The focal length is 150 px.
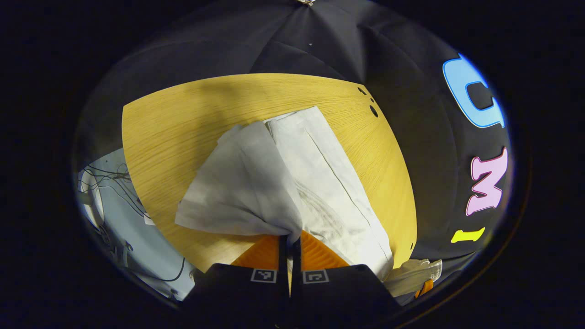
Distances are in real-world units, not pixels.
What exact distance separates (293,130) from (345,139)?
119mm

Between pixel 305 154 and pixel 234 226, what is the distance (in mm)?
145

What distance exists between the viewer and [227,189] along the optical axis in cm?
14.1

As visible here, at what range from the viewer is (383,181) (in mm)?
320

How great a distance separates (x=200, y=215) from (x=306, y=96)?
0.913 ft

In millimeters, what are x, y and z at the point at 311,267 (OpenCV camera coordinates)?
(12, 71, 69)

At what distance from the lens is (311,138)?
0.23 m

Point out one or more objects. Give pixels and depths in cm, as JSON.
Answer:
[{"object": "counter", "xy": [182, 119], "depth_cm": 12.9}, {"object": "trousers", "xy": [320, 173], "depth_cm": 21.4}]

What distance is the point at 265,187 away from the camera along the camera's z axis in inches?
6.11

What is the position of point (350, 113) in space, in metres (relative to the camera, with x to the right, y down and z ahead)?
(0.148, -0.154, 0.327)

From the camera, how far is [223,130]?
0.510 ft

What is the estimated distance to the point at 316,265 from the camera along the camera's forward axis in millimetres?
72

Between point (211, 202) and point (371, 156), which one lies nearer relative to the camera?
point (211, 202)

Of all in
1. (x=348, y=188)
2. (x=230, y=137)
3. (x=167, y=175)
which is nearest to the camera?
(x=167, y=175)

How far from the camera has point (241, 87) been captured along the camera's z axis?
184 mm

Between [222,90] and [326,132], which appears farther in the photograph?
[326,132]

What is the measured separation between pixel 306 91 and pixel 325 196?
0.23 m

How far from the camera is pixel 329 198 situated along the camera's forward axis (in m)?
0.21
